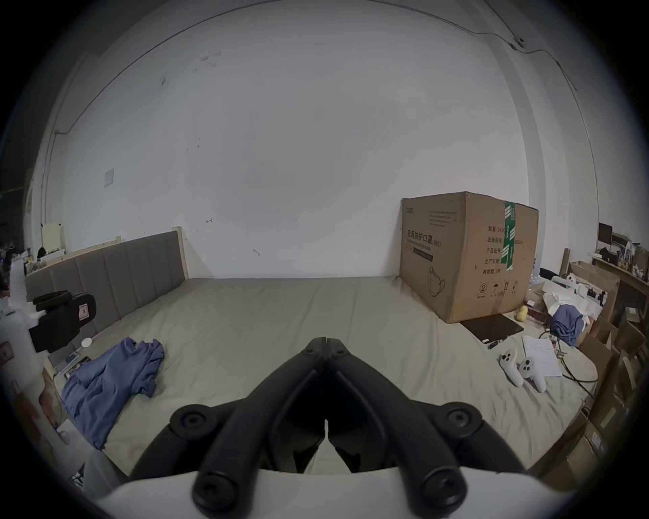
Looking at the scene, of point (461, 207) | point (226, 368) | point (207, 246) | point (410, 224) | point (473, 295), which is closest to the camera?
point (226, 368)

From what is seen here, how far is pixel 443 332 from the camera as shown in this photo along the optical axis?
0.57 meters

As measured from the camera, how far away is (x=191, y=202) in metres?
1.10

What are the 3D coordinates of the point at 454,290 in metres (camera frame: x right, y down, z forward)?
(0.483, 0.114, 0.603)

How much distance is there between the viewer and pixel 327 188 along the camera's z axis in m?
1.08

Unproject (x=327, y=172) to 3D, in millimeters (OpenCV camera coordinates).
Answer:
(21, -516, 1058)

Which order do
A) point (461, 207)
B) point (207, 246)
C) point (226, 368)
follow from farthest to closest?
point (207, 246)
point (461, 207)
point (226, 368)

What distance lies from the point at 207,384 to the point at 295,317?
0.42 m

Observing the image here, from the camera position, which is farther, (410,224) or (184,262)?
(184,262)

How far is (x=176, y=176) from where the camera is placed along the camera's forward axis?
1.05m

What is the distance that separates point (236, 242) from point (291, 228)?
1.271 ft

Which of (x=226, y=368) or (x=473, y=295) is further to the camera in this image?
(x=473, y=295)

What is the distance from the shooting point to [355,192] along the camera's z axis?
3.562ft

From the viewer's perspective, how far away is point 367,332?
0.62 m

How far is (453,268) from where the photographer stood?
61.5 centimetres

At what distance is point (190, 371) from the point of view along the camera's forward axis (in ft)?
1.29

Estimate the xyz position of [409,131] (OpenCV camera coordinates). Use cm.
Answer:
(54.1, -80.7, 96.3)

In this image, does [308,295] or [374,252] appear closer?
[308,295]

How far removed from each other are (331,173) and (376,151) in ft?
1.02

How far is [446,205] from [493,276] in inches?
13.55

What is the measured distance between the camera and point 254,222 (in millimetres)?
1138

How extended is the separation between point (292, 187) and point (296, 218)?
0.622ft

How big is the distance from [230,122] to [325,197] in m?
0.84
